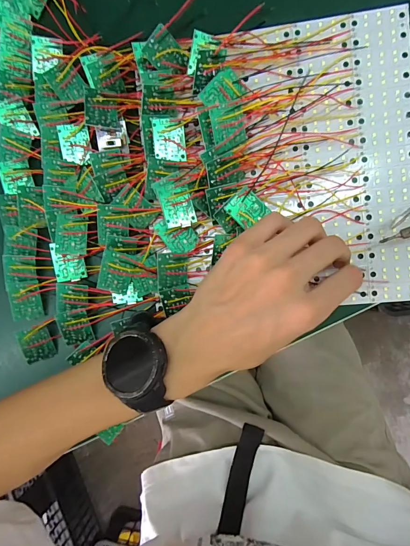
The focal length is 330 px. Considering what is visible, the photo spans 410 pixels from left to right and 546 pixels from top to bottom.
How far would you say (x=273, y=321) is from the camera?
207 mm

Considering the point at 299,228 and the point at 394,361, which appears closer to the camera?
the point at 299,228

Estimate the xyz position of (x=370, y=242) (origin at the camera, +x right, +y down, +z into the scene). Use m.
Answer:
(0.138, -0.025, 0.276)

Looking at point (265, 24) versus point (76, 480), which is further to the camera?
point (76, 480)

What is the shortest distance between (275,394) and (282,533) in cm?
14.7

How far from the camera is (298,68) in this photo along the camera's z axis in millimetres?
280

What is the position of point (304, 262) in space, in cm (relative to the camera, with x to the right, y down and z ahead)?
(6.4, -0.7, 21.3)

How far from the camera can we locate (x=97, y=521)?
1097 millimetres

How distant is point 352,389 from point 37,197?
1.352 ft

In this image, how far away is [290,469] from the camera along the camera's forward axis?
1.299 feet

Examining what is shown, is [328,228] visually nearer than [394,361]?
Yes

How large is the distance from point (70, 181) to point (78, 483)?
1.145 meters

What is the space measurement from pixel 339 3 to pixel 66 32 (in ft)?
0.778

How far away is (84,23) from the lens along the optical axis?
0.981 ft

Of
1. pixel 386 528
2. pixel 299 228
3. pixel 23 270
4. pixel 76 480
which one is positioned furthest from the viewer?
pixel 76 480

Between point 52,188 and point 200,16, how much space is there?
199 millimetres

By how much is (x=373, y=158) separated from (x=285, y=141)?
7.4 cm

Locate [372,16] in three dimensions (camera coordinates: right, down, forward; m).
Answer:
(0.137, -0.210, 0.271)

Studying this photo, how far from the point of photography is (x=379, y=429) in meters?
0.435

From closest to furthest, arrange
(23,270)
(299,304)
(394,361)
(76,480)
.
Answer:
1. (299,304)
2. (23,270)
3. (394,361)
4. (76,480)

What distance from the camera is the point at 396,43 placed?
0.885 feet

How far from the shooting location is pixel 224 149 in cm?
27.0

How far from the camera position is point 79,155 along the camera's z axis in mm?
293
